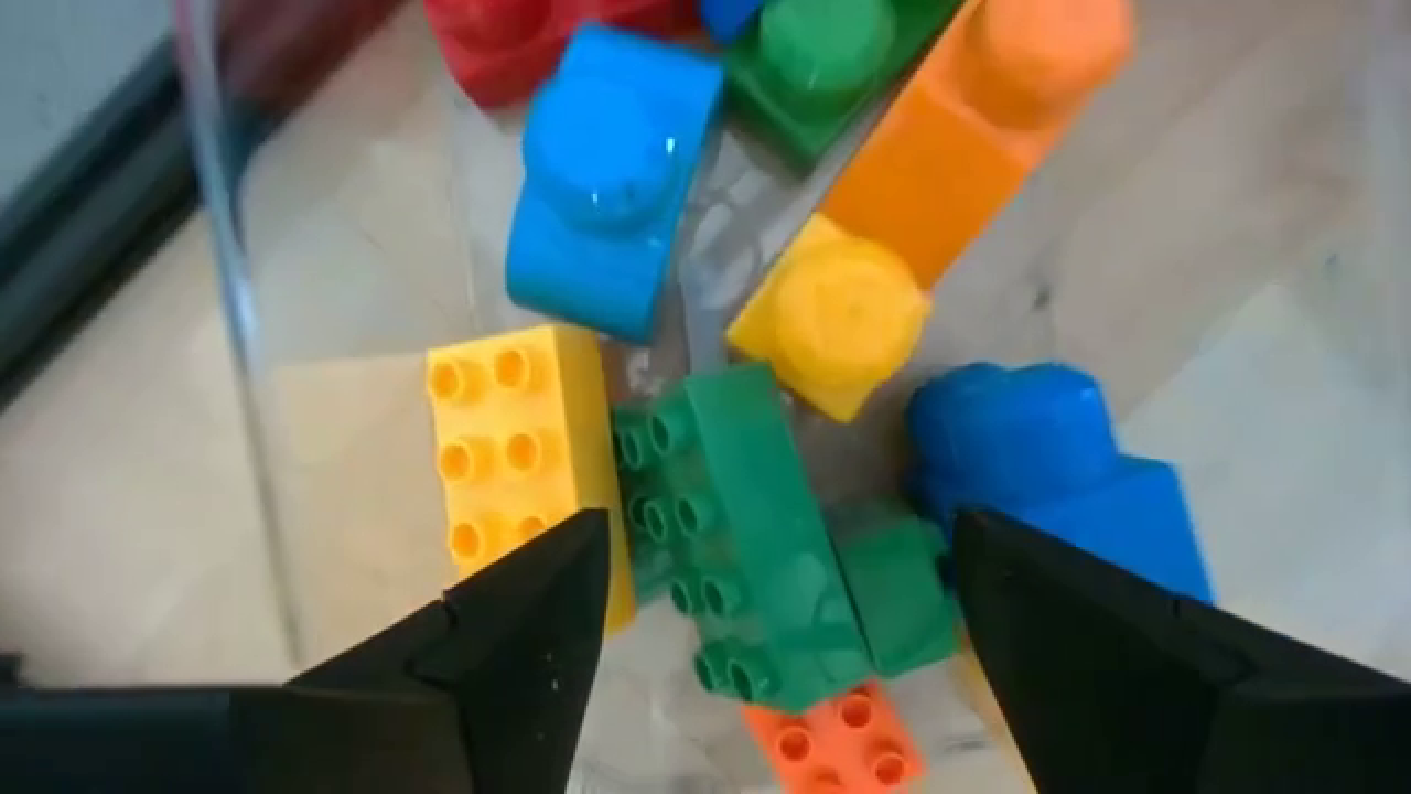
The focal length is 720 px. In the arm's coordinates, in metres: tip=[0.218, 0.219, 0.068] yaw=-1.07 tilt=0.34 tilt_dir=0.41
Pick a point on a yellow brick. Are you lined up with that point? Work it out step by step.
Yellow brick: pixel (497, 451)
Spot straight below the gripper: (759, 502)
Gap right in the picture ≈ -0.052 m
Gap up in the picture ≈ 0.010 m
Picture right, in the arm's axes = (cos(yaw), sin(yaw)) = (cos(-1.07), sin(-1.07)) = (0.480, -0.877)
Picture up, in the arm's axes = (-sin(yaw), cos(yaw)) = (0.877, 0.480)
Move = gap right · picture right + gap up · picture up = -0.052 · (0.480, -0.877) + 0.010 · (0.877, 0.480) = (-0.016, 0.050) m
New position = tip + move = (0.218, 0.219) + (-0.016, 0.050) = (0.202, 0.269) m
Distance to move = √((-0.016)² + 0.050²) = 0.052 m
Lined up (within 0.02 m)? 0.052 ≥ 0.02, so no
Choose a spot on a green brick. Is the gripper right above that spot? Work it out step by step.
Green brick: pixel (728, 530)
Spot straight below the gripper: (759, 502)
Gap right in the picture ≈ -0.006 m
Gap up in the picture ≈ -0.006 m
Picture right, in the arm's axes = (cos(yaw), sin(yaw)) = (cos(-1.07), sin(-1.07)) = (0.480, -0.877)
Picture up, in the arm's axes = (-sin(yaw), cos(yaw)) = (0.877, 0.480)
Move = gap right · picture right + gap up · picture up = -0.006 · (0.480, -0.877) + (-0.006) · (0.877, 0.480) = (-0.008, 0.002) m
New position = tip + move = (0.218, 0.219) + (-0.008, 0.002) = (0.210, 0.221) m
Distance to move = √((-0.008)² + 0.002²) = 0.008 m
Lined up (within 0.02 m)? 0.008 < 0.02, so yes
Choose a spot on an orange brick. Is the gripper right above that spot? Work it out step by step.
Orange brick: pixel (1004, 100)
Spot straight below the gripper: (759, 502)
Gap right in the picture ≈ 0.046 m
Gap up in the picture ≈ 0.076 m
Picture right, in the arm's axes = (cos(yaw), sin(yaw)) = (cos(-1.07), sin(-1.07)) = (0.480, -0.877)
Picture up, in the arm's axes = (-sin(yaw), cos(yaw)) = (0.877, 0.480)
Move = gap right · picture right + gap up · picture up = 0.046 · (0.480, -0.877) + 0.076 · (0.877, 0.480) = (0.089, -0.004) m
New position = tip + move = (0.218, 0.219) + (0.089, -0.004) = (0.307, 0.215) m
Distance to move = √(0.089² + (-0.004)²) = 0.089 m
Lined up (within 0.02 m)? 0.089 ≥ 0.02, so no
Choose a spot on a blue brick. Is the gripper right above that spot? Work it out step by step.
Blue brick: pixel (600, 170)
Spot straight below the gripper: (759, 502)
Gap right in the picture ≈ -0.029 m
Gap up in the picture ≈ 0.061 m
Picture right, in the arm's axes = (cos(yaw), sin(yaw)) = (cos(-1.07), sin(-1.07)) = (0.480, -0.877)
Picture up, in the arm's axes = (-sin(yaw), cos(yaw)) = (0.877, 0.480)
Move = gap right · picture right + gap up · picture up = -0.029 · (0.480, -0.877) + 0.061 · (0.877, 0.480) = (0.040, 0.055) m
New position = tip + move = (0.218, 0.219) + (0.040, 0.055) = (0.258, 0.274) m
Distance to move = √(0.040² + 0.055²) = 0.068 m
Lined up (within 0.02 m)? 0.068 ≥ 0.02, so no
